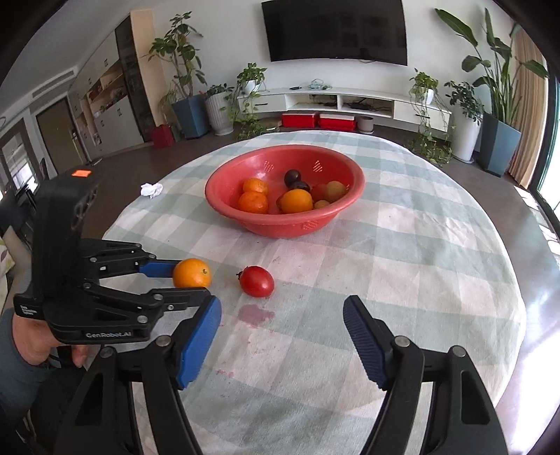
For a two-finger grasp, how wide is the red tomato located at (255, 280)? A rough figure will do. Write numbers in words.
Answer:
Three centimetres.
